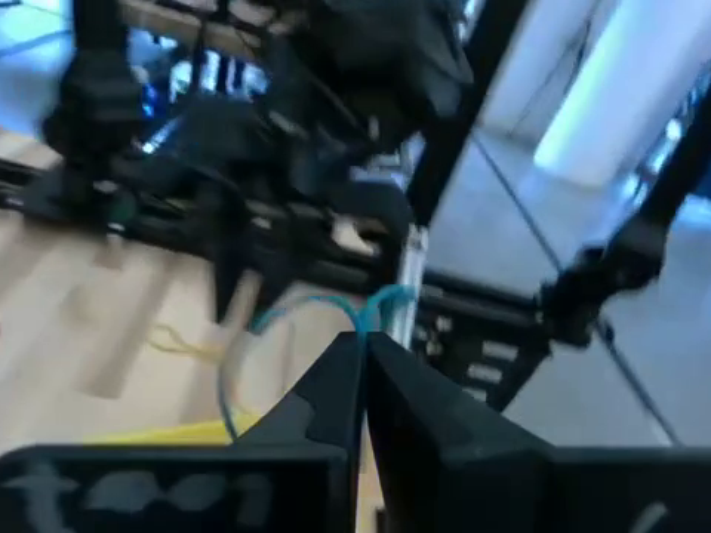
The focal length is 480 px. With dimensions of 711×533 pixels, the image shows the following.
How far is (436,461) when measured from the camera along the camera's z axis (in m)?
0.062

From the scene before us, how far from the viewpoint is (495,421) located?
67 mm

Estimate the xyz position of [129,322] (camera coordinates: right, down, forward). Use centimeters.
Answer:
(-20.8, 5.1, 42.7)

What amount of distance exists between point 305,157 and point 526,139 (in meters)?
3.923

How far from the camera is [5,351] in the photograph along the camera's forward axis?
0.362 metres

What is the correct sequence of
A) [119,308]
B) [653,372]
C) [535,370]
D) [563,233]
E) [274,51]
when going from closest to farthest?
[274,51]
[119,308]
[535,370]
[653,372]
[563,233]

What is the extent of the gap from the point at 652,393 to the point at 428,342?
1.842 metres

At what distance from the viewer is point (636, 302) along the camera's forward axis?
2632 millimetres

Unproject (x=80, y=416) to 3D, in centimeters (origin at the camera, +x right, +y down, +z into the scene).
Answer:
(-20.3, 11.1, 33.9)

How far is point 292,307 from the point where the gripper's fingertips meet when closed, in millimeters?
413

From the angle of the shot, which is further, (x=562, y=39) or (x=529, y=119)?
(x=529, y=119)

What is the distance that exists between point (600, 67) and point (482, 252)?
1.772m

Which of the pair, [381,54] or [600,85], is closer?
[381,54]

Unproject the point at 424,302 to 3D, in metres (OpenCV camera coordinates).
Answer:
(0.080, 0.043, 0.570)

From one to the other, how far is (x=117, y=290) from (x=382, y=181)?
0.317m

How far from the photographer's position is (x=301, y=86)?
282 millimetres

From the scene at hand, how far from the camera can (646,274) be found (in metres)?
0.535

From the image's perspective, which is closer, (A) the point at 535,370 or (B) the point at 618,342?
(A) the point at 535,370

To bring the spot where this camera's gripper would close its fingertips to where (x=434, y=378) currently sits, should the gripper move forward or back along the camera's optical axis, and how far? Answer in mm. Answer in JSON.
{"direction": "back", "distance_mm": 28}

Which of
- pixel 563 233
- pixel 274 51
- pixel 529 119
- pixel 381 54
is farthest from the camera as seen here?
pixel 529 119

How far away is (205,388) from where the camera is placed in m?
0.393

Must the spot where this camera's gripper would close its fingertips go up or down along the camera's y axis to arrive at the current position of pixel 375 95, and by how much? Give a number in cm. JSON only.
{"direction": "up", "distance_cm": 11.9}

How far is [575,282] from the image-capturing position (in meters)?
0.600

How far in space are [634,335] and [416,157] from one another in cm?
229.8

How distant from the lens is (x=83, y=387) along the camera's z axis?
1.175ft

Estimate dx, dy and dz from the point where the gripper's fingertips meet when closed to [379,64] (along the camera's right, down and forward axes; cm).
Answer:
(1.1, -13.3, 15.9)

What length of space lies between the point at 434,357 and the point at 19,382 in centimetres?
44.4
